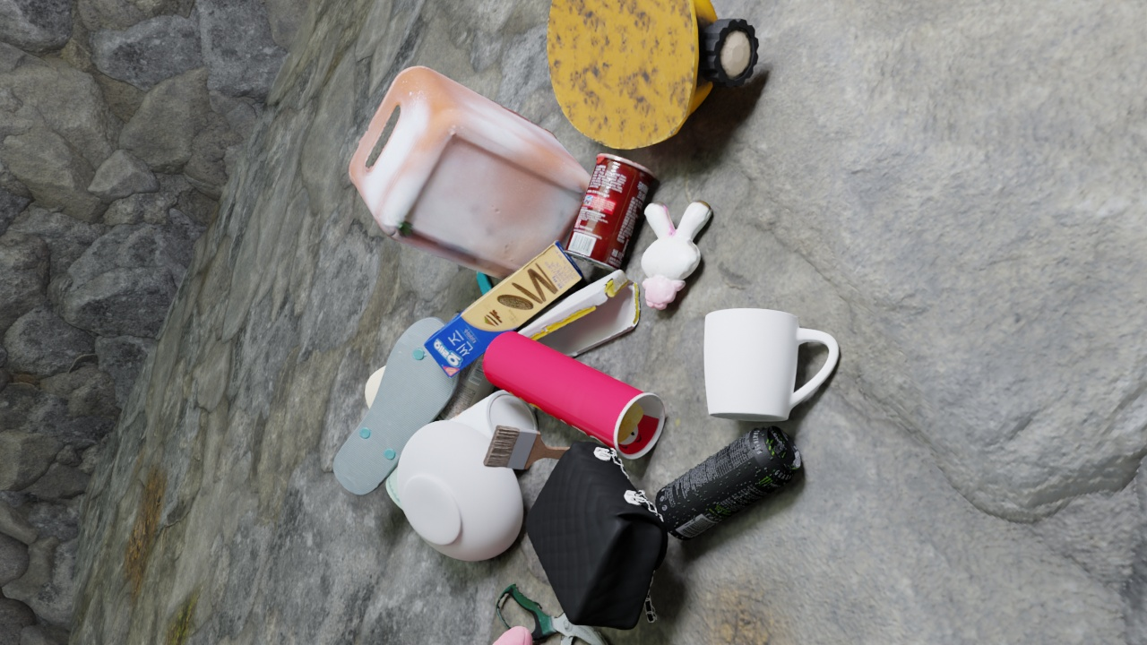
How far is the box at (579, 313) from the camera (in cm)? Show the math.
Endpoints: (534, 340), (636, 283)
True size: about 13.8 cm
Size in pixels = sqrt((636 - 534)^2 + (340 - 283)^2) = 117 px
Focal length: about 820 px
Depth = focal length * true size / size in pixels = 820 * 13.8 / 117 = 96.7 cm
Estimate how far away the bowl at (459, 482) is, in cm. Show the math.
Endpoints: (459, 423), (459, 560)
True size: about 16.1 cm
Size in pixels = 560 - 423 = 137 px
Depth = focal length * true size / size in pixels = 820 * 16.1 / 137 = 96.4 cm
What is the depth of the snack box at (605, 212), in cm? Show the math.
Endpoints: (630, 160), (590, 263)
True size: about 12.8 cm
Size in pixels = sqrt((630 - 590)^2 + (263 - 160)^2) = 110 px
Depth = focal length * true size / size in pixels = 820 * 12.8 / 110 = 95.4 cm
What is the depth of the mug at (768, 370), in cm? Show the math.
Endpoints: (704, 357), (839, 357)
True size: about 11.7 cm
Size in pixels = 839 - 704 = 135 px
Depth = focal length * true size / size in pixels = 820 * 11.7 / 135 = 71.1 cm
